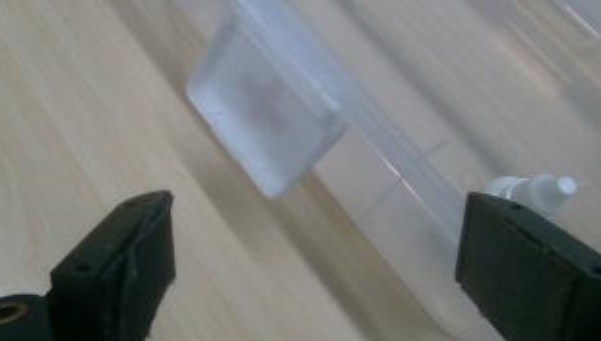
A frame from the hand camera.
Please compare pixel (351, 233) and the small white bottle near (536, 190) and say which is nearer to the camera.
The small white bottle near (536, 190).
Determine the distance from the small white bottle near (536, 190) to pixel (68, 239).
Approximately 220 millimetres.
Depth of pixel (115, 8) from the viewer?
Approximately 266 millimetres.
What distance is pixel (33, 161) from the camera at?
Approximately 227 millimetres.
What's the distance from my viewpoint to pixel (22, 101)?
Approximately 239 millimetres.
